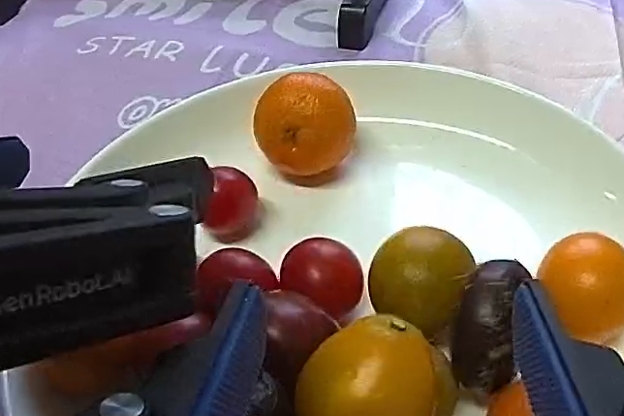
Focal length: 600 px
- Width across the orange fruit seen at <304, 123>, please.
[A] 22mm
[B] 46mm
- B
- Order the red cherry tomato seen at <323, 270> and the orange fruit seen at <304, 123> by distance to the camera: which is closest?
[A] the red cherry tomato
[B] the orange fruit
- A
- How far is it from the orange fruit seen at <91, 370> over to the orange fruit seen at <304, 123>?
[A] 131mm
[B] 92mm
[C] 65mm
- A
